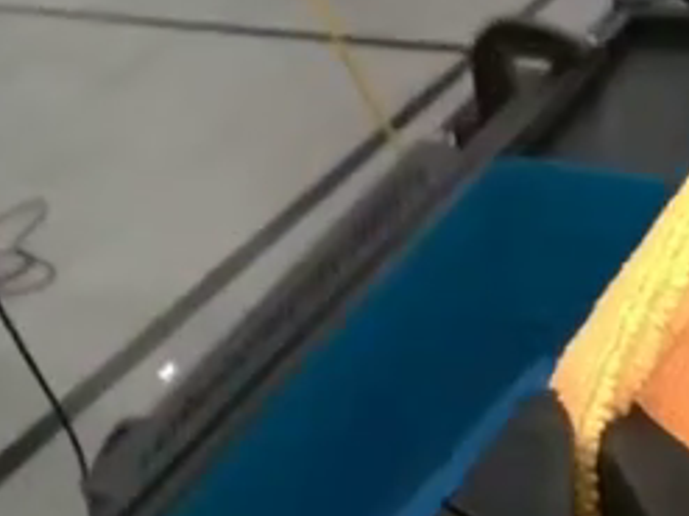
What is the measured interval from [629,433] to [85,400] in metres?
1.950

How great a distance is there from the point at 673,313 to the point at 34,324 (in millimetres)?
2238

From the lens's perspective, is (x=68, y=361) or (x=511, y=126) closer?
(x=511, y=126)

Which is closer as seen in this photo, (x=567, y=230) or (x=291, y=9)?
(x=567, y=230)

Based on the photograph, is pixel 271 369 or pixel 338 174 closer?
pixel 271 369

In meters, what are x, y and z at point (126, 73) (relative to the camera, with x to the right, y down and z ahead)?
(-0.764, -0.662, 3.441)

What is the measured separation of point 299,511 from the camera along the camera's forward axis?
0.889 ft

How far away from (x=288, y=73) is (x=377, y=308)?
294.1cm

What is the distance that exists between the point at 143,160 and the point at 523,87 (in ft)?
7.868

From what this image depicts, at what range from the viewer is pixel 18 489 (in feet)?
5.783

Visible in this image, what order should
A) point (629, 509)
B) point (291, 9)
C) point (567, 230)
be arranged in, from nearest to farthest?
point (629, 509)
point (567, 230)
point (291, 9)

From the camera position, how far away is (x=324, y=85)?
302.1cm

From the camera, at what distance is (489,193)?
1.143 ft

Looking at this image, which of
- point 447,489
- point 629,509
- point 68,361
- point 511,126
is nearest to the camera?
point 629,509

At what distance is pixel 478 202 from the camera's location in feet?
1.127

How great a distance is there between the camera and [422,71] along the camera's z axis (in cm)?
296.7

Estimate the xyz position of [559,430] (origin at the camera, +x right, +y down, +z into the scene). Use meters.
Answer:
(0.022, 0.018, 0.090)

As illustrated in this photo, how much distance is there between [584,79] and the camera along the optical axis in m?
0.532

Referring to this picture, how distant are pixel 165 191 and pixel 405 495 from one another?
2.408 meters

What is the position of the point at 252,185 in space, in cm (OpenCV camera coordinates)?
(-24.0, -19.8, 256.3)

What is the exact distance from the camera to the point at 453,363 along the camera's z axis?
33.0 centimetres

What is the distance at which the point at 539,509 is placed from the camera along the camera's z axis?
7.2cm

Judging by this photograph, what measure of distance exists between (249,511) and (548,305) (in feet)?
0.552
